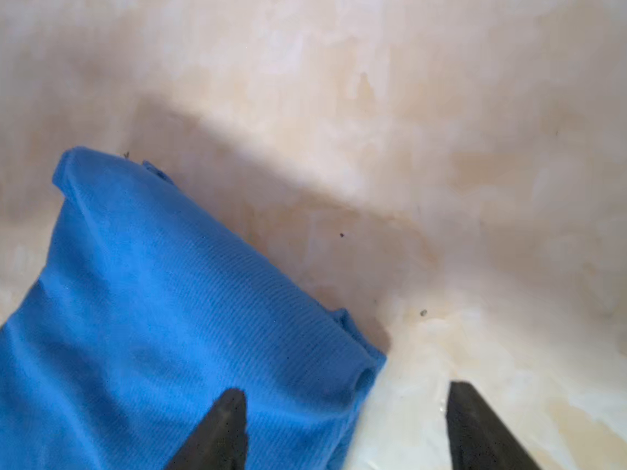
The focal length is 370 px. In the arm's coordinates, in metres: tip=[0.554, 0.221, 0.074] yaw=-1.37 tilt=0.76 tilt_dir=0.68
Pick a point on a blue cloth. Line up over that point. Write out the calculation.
Blue cloth: at (158, 316)
Going straight down, the gripper lands at: (397, 372)
Error right in the picture ≈ -0.088 m
Error up in the picture ≈ 0.020 m
Picture right, in the arm's axes = (cos(yaw), sin(yaw)) = (cos(-1.37), sin(-1.37)) = (0.199, -0.980)
Picture up, in the arm's axes = (-sin(yaw), cos(yaw)) = (0.980, 0.199)
Move = error right × picture right + error up × picture up = -0.088 × (0.199, -0.980) + 0.020 × (0.980, 0.199) = (0.002, 0.090) m
Target = tip + move = (0.554, 0.221) + (0.002, 0.090) = (0.556, 0.311) m
Length of the move = √(0.002² + 0.090²) = 0.090 m
Lined up to begin with (within 0.02 m)? 0.090 ≥ 0.02, so no
